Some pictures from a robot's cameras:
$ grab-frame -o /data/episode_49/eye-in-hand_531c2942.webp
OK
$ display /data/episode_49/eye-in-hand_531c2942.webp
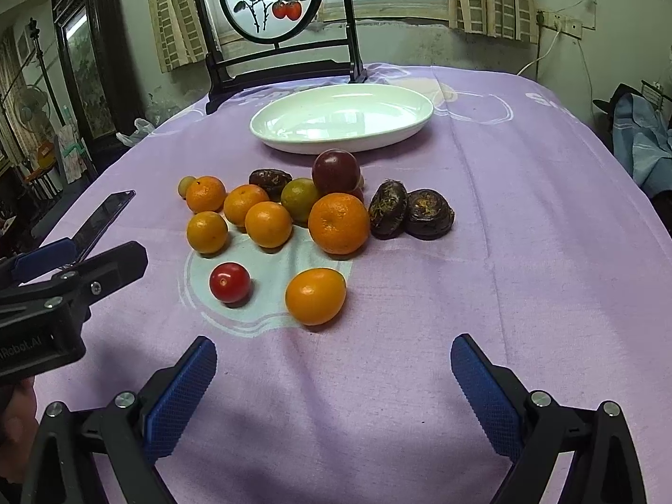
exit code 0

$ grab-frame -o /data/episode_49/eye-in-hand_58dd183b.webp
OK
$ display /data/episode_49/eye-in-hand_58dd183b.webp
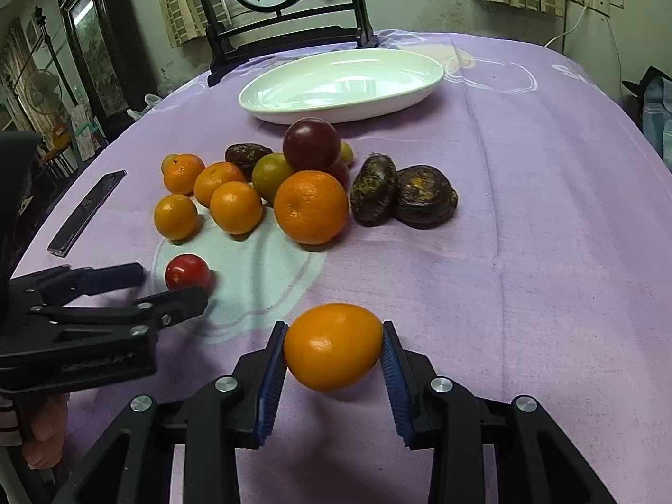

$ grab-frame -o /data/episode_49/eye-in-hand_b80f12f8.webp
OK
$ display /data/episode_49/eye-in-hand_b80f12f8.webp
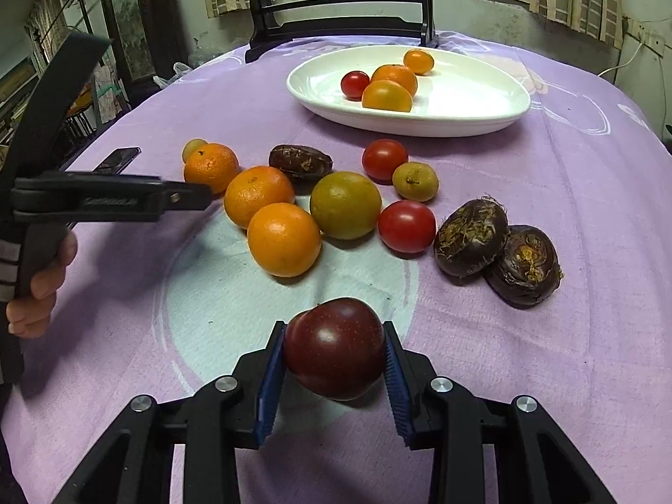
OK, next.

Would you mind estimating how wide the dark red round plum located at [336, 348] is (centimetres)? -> 3.6 centimeters
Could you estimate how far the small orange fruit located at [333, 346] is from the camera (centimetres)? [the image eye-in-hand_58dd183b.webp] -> 9.7 centimeters
